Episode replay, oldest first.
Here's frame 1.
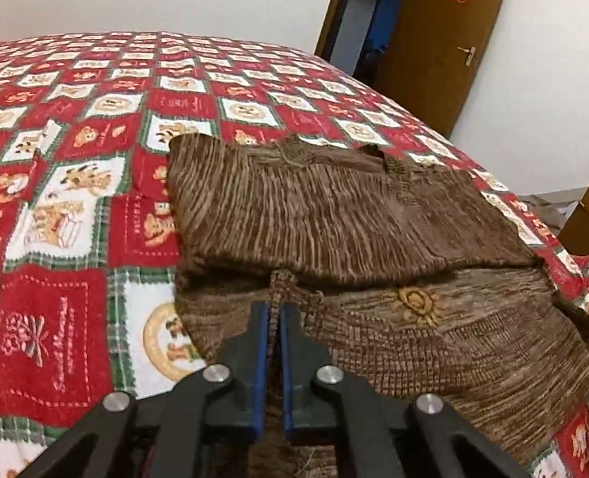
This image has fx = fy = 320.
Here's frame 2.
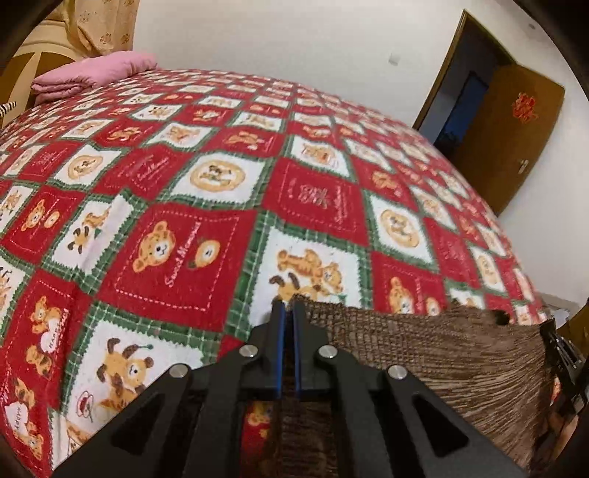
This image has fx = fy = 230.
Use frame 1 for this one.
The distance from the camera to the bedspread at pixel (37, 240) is 16.9 cm.
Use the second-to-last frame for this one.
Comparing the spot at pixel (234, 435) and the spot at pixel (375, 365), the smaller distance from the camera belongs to the spot at pixel (234, 435).
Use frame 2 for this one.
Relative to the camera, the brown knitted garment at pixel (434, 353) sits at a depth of 11.4 cm.
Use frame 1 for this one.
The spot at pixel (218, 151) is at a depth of 28.0 cm.
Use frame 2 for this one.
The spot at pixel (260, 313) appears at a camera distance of 12.4 cm.
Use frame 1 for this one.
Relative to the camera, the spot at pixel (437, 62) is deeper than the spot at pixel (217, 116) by 166.7 cm.
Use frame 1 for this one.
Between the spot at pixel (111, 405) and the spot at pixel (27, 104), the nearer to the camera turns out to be the spot at pixel (111, 405).
